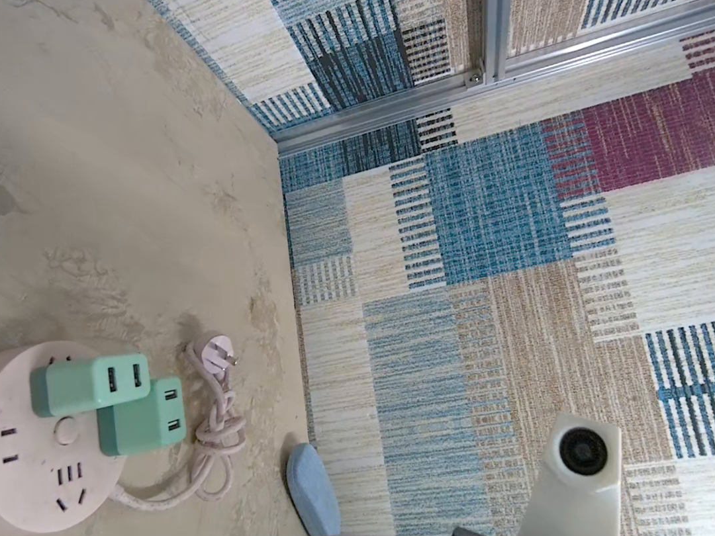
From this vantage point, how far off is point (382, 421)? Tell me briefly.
Around 68.3 cm.

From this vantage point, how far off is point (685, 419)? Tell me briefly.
Around 55.8 cm.

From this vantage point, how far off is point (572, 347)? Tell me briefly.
Around 62.1 cm.

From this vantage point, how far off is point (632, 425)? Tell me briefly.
Around 57.5 cm.

